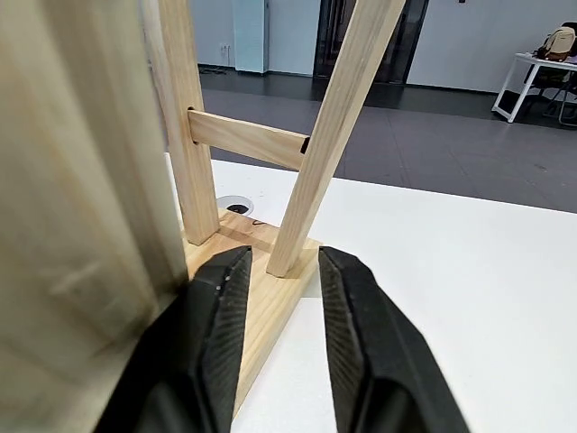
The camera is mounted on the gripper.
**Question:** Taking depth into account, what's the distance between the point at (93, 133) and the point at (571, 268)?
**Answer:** around 45.3 centimetres

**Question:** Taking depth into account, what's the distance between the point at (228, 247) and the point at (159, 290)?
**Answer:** around 21.6 centimetres

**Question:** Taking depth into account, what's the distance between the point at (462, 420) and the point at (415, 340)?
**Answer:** around 1.6 centimetres

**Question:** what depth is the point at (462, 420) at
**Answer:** around 4.6 centimetres

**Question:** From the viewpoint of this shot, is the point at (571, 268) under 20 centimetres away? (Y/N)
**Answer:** N

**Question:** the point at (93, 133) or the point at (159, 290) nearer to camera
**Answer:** the point at (93, 133)

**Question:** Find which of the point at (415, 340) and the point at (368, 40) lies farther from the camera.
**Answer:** the point at (368, 40)

